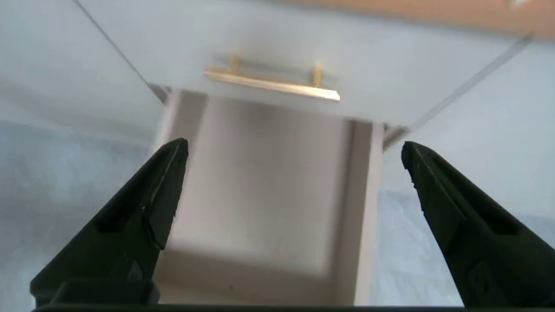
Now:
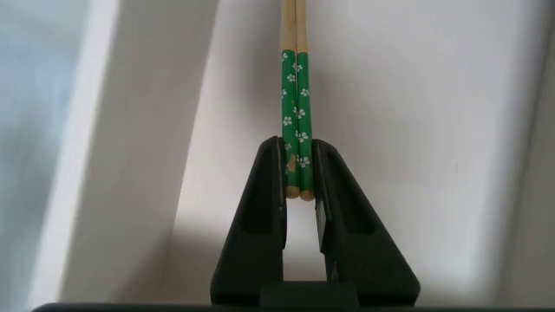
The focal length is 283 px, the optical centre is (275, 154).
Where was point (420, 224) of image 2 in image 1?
[297, 236]
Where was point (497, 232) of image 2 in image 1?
[330, 239]
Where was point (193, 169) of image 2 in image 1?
[182, 211]
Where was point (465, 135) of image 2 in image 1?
[315, 193]
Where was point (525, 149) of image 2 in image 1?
[340, 199]
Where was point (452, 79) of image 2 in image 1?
[309, 167]
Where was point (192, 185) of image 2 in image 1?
[181, 220]
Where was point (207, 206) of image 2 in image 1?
[189, 232]
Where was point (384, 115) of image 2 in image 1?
[279, 183]
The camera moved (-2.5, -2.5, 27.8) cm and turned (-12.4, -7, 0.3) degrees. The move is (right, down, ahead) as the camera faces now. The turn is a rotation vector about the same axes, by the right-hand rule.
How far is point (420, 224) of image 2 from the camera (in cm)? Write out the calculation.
In image 1: (297, 236)
Lens distortion: small
With the camera's turn undone = (297, 236) rotated by (12.4, 7, -0.3) degrees = (331, 173)
Parallax in x = 331 - 420 = -89 px
Pixels from centre = 331 - 275 = 56 px
Depth = (focal length * move right - pixels from centre * move ahead) / parallax = (283 * (-2.5) - 56 * 27.8) / (-89) = (-707.5 - 1556.8) / (-89) = -2264.3 / (-89) = 25.4 cm
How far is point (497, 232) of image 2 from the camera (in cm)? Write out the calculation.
In image 1: (330, 239)
Lens distortion: small
With the camera's turn undone = (330, 239) rotated by (12.4, 7, -0.3) degrees = (364, 177)
Parallax in x = 364 - 497 = -133 px
Pixels from centre = 364 - 275 = 89 px
Depth = (focal length * move right - pixels from centre * move ahead) / parallax = (283 * (-2.5) - 89 * 27.8) / (-133) = (-707.5 - 2474.2) / (-133) = -3181.7 / (-133) = 23.9 cm
